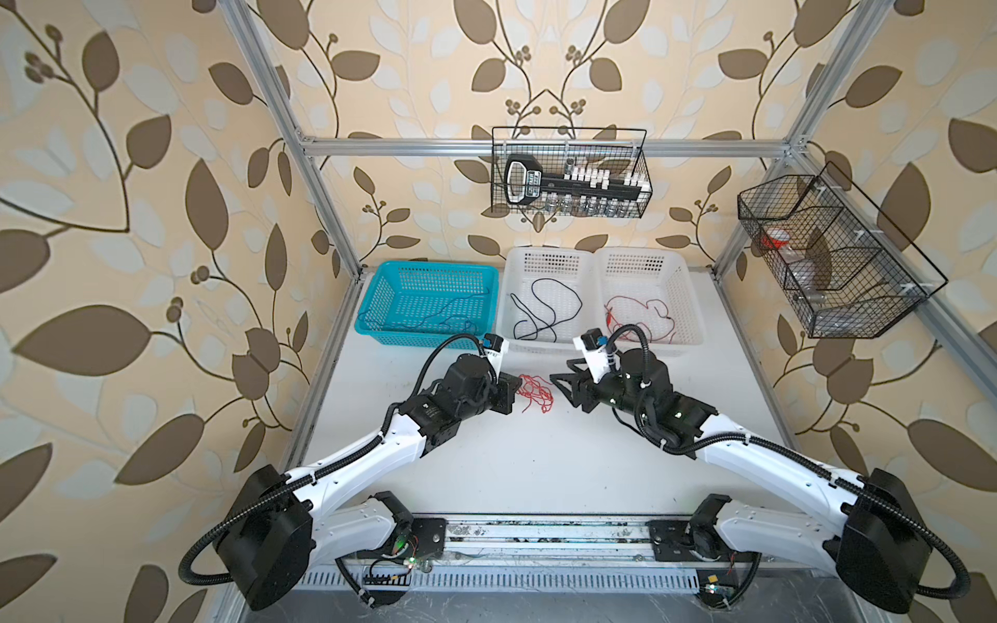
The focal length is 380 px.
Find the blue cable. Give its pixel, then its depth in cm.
(448, 317), 109.8 cm
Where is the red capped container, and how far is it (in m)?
(777, 238), 0.818 m
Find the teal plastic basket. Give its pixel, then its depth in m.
(427, 305), 1.137 m
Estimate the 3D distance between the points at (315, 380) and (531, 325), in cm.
60.8
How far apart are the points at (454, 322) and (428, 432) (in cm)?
55.0
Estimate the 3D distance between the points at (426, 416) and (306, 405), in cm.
57.3
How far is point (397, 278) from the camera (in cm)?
112.9
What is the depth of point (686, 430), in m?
0.56
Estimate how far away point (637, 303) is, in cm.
111.8
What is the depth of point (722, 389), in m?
0.96
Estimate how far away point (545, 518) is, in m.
0.78
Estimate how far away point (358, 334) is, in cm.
96.1
